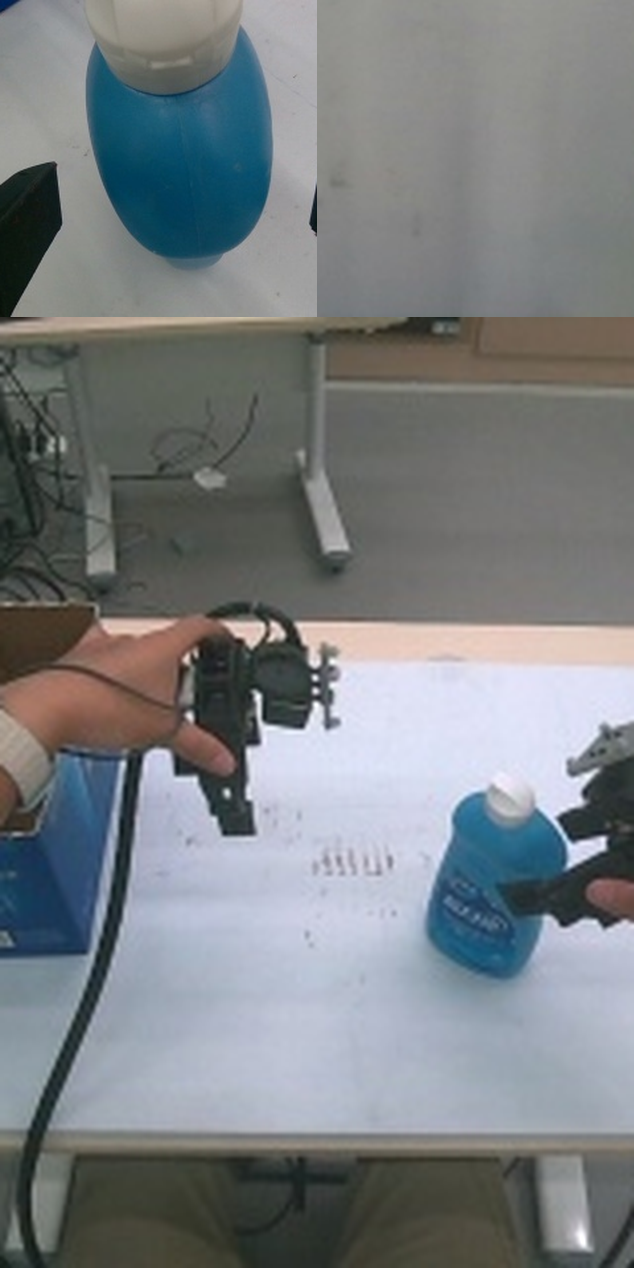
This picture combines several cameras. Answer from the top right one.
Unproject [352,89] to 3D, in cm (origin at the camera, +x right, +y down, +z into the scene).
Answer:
(-5.4, -3.0, 24.0)

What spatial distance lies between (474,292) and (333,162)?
90mm

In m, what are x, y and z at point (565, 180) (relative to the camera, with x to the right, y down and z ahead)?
(0.039, 0.009, 0.255)

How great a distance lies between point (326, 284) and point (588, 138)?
0.461 ft

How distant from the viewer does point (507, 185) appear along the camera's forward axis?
0.256 m

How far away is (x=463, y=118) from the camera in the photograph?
245mm

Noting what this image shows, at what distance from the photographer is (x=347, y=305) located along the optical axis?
0.275 m

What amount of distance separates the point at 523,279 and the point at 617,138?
0.079m

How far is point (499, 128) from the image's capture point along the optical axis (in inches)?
9.72

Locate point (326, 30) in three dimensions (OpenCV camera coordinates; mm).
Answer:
(-63, -54, 231)

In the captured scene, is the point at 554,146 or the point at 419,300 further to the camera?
the point at 419,300

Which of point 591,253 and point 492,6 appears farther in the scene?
point 591,253

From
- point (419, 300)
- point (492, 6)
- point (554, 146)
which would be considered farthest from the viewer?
point (419, 300)

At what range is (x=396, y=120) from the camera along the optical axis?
9.64 inches

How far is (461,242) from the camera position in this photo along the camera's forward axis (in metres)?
0.265

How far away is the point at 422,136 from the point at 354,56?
0.150 ft

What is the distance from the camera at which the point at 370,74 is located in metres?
0.238

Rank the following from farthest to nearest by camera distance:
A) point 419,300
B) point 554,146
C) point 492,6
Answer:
point 419,300 → point 554,146 → point 492,6

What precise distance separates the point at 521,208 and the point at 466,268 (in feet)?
0.128

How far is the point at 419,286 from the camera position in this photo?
0.892 ft

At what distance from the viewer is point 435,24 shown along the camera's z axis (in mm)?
232

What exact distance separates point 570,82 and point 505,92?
0.028m
